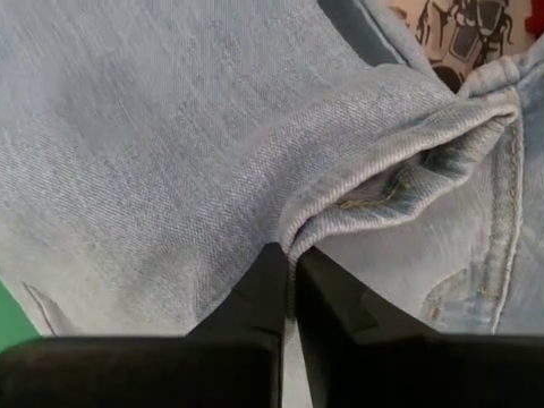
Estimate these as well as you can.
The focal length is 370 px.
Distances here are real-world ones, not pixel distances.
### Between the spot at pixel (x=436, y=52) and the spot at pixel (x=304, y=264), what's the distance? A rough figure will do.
roughly 22 cm

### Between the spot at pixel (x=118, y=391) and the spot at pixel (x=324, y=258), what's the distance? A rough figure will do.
roughly 7 cm

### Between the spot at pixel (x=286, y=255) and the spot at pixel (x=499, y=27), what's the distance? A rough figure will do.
roughly 25 cm

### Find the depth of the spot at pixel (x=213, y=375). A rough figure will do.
roughly 3 cm

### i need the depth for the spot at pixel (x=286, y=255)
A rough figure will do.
roughly 10 cm

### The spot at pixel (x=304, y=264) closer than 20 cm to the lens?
yes

